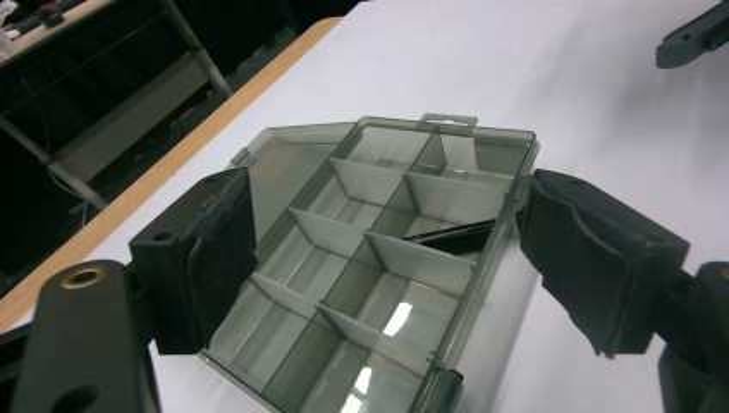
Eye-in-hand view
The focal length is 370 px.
**Question:** What distance separates the slim black stick at (451, 234) from the camera?
[A] 0.103 m
[B] 0.222 m
**Answer:** [B] 0.222 m

**Question:** What distance separates point (454, 95) from the camera?
[A] 0.183 m
[B] 0.348 m
**Answer:** [B] 0.348 m

**Question:** What distance separates point (124, 35) from the camera?
[A] 1.550 m
[B] 0.839 m
**Answer:** [A] 1.550 m

**Question:** What distance separates point (379, 128) from the camera?
[A] 0.286 m
[B] 0.600 m
**Answer:** [A] 0.286 m

**Question:** What distance separates point (514, 164) from the camera?
[A] 0.243 m
[B] 0.501 m
**Answer:** [A] 0.243 m

